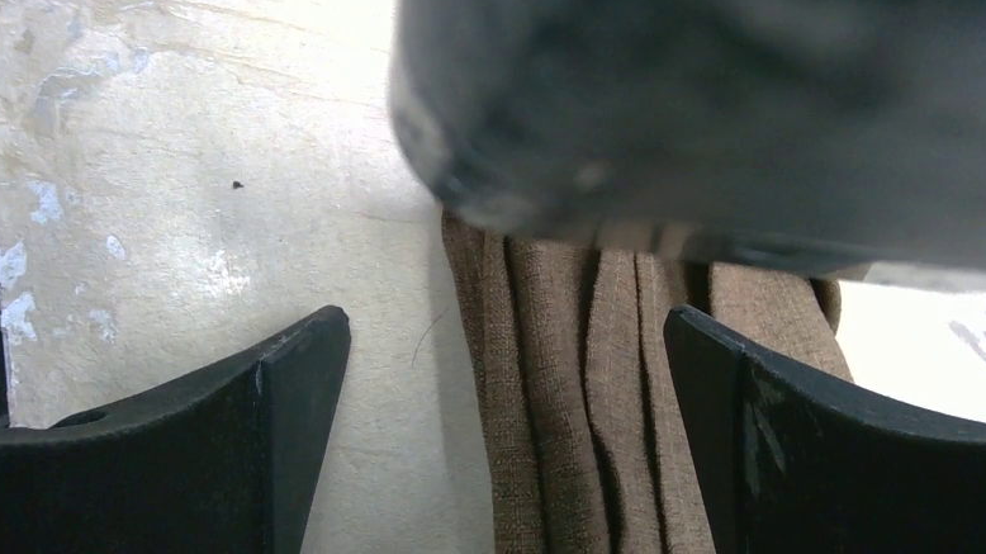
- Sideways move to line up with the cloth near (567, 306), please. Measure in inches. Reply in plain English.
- The off-center distance of the cloth from the gripper centerline is 0.8 inches to the right.
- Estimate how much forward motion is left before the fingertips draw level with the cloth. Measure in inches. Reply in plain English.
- The approach depth from the fingertips to the cloth is about 0.7 inches.
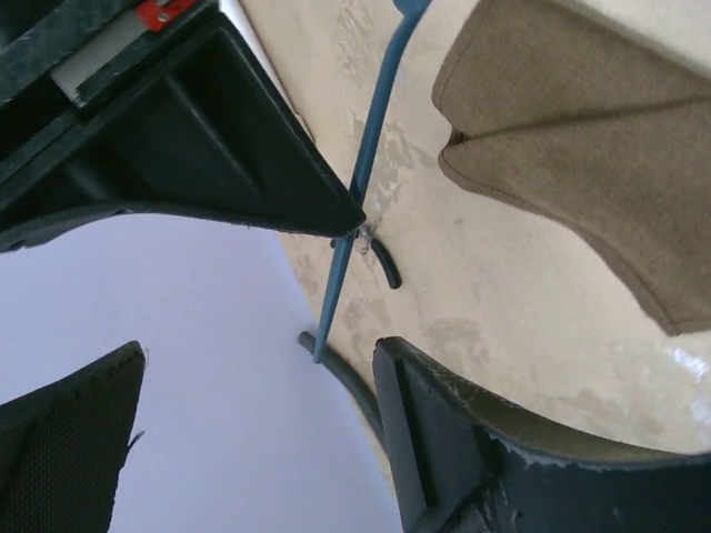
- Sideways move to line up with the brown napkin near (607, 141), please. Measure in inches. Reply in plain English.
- The off-center distance of the brown napkin from the gripper centerline is 7.6 inches to the right.
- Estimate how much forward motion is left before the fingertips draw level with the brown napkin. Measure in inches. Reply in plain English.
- The approach depth from the fingertips to the brown napkin is about 6.4 inches.
